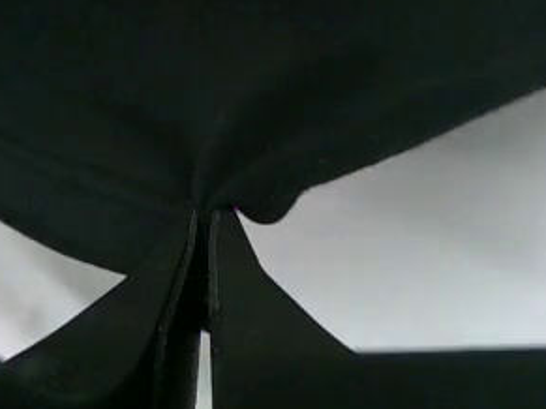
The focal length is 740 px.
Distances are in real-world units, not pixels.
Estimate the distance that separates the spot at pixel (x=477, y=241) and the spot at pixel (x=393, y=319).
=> 5.5 cm
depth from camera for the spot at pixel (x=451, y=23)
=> 34.9 cm
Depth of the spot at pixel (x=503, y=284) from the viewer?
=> 35.0 cm
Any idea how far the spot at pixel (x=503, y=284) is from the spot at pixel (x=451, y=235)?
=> 3.3 cm
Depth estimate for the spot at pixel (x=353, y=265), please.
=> 38.2 cm
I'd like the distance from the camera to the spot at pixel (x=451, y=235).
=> 36.4 cm
